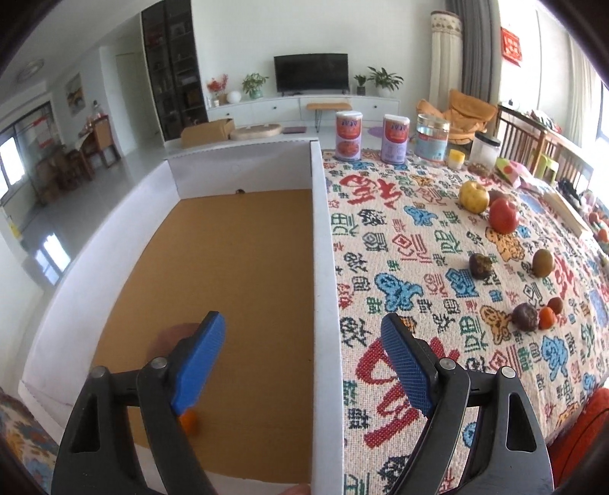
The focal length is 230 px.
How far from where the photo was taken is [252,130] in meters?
2.38

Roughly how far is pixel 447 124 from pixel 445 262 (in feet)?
1.31

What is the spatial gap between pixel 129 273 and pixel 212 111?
289.4cm

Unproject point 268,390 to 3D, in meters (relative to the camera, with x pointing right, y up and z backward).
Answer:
(-0.030, -0.127, -0.188)

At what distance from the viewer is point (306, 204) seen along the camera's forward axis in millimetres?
396

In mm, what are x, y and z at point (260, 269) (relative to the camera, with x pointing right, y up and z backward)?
(-52, -22, -297)

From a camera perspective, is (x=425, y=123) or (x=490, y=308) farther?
(x=425, y=123)

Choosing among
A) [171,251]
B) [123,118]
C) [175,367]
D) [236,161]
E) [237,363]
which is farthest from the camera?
[123,118]

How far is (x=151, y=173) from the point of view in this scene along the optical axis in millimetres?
344

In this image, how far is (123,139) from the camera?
9.318ft

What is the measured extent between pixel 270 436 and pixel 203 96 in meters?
3.22

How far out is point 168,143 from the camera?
2.66 meters

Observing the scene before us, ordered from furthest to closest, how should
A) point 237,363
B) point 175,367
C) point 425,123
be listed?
point 425,123, point 237,363, point 175,367

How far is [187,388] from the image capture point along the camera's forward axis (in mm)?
64

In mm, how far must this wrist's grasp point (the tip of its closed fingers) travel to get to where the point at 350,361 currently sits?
118

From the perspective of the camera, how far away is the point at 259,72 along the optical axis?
7.158 feet

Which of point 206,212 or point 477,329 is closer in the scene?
point 477,329

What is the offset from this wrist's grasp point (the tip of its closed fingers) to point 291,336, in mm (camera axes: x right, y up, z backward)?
(-10, -51, -98)

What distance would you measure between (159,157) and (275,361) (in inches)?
124.53

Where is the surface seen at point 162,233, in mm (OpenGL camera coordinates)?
(-248, 33, -367)

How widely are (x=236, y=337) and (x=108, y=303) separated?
20.7 centimetres

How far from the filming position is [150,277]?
0.29 metres

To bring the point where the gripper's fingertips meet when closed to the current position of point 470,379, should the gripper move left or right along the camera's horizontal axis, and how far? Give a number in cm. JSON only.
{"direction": "right", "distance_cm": 6.3}

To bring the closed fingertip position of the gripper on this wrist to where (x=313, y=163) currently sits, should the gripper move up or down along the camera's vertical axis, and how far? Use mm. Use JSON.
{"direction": "up", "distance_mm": 155}

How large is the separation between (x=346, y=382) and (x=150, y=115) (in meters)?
4.87

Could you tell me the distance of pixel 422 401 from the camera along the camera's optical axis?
61 mm

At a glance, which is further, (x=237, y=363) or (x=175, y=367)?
(x=237, y=363)
